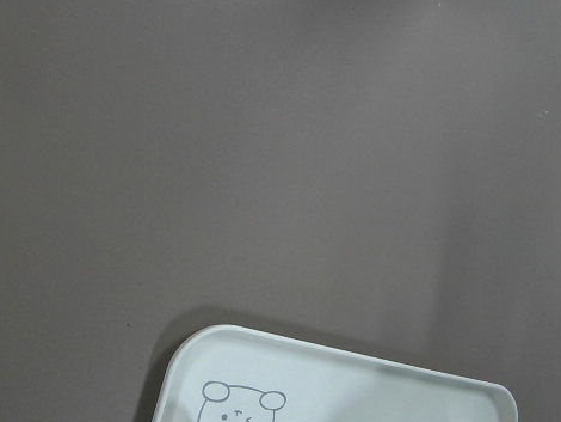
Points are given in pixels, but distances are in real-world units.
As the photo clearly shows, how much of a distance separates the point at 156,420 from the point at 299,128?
195 millimetres

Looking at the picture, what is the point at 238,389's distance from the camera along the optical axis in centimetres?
34.1

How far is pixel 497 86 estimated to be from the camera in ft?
1.508

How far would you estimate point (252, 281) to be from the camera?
347 millimetres

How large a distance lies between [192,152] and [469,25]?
25.7 centimetres

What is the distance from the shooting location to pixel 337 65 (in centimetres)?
37.7

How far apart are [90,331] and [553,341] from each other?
402 mm

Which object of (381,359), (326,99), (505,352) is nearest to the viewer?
(326,99)

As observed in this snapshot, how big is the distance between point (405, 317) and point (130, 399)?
8.09 inches

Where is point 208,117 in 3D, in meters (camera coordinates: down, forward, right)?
(-0.056, 0.329, -0.043)

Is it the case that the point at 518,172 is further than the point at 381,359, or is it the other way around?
the point at 518,172

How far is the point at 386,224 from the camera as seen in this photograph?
15.83 inches

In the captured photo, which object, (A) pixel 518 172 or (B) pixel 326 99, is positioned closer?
(B) pixel 326 99

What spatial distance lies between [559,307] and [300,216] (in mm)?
285

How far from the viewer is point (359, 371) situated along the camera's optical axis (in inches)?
15.35

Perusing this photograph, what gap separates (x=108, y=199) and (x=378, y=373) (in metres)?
0.226

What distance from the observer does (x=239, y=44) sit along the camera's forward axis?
339mm

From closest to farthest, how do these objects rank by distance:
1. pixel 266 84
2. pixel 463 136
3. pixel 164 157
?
1. pixel 164 157
2. pixel 266 84
3. pixel 463 136

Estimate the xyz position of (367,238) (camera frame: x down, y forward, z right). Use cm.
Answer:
(1.9, 39.3, 6.0)

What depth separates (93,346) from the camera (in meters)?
0.297

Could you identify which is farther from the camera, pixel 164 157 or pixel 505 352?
pixel 505 352

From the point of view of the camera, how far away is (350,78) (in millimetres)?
383

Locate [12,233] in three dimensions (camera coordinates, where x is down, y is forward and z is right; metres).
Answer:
(0.012, 0.275, -0.136)
